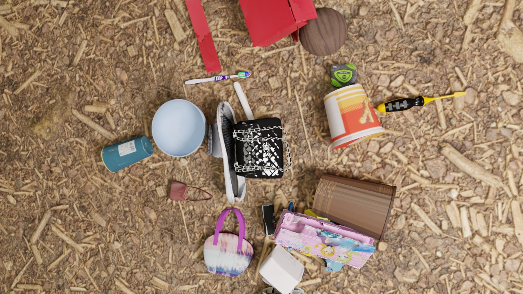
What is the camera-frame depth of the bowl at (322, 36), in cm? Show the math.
Edges: (299, 34), (347, 34)
True size parallel to the image plane ≈ 11.8 cm
Apparent size = 347 - 299 = 48 px
Focal length ≈ 370 px
Depth = focal length · true size / apparent size = 370 · 11.8 / 48 = 91.0 cm
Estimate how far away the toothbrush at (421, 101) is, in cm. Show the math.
Edges: (377, 108), (465, 93)
True size parallel to the image plane ≈ 21.1 cm
Apparent size = √((465 - 377)² + (108 - 93)²) = 89 px
Depth = focal length · true size / apparent size = 370 · 21.1 / 89 = 87.7 cm
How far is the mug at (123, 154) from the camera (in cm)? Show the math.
Edges: (103, 162), (150, 140)
True size parallel to the image plane ≈ 14.4 cm
Apparent size = √((150 - 103)² + (162 - 140)²) = 52 px
Depth = focal length · true size / apparent size = 370 · 14.4 / 52 = 102.5 cm
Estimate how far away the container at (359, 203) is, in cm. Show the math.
Edges: (314, 194), (390, 214)
True size parallel to the image plane ≈ 18.4 cm
Apparent size = √((390 - 314)² + (214 - 194)²) = 79 px
Depth = focal length · true size / apparent size = 370 · 18.4 / 79 = 86.2 cm
